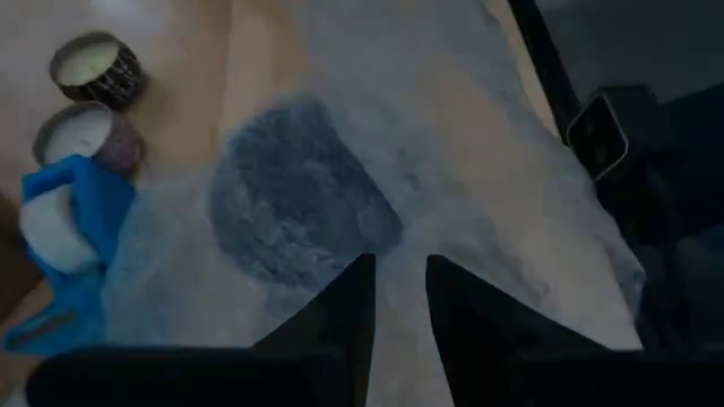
Compute the up-down displacement of the mug near (117, 145) from the gripper's pointing axis in the tool frame. Give it in cm. Just the number. Count up as positive.
0.8
Based on this wrist cam shot, is the bubble wrap near (476, 193) left of where the TCP is now?
No
How far is the mug near (117, 145) laterally from where the fingertips are (cm)? Just the number. Use signs: + is right.
-18.9
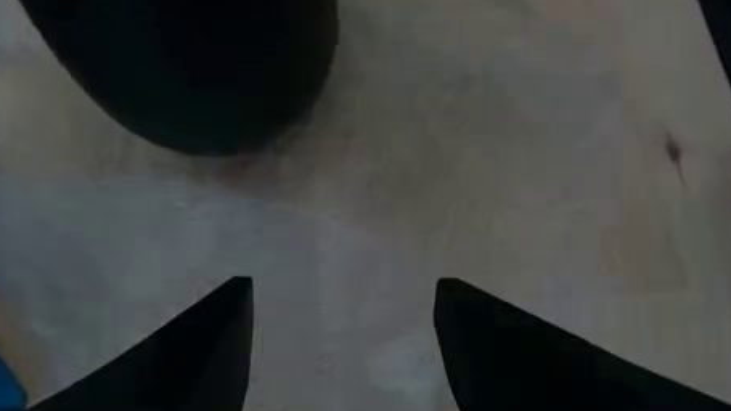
Compute the up-down displacement of the mug near (177, 28) from the gripper's pointing axis in the tool frame. Give it in cm. Just the number. Count up as positive.
5.4
Based on this wrist cam shot, is the mug near (177, 28) left of where the TCP is now?
Yes
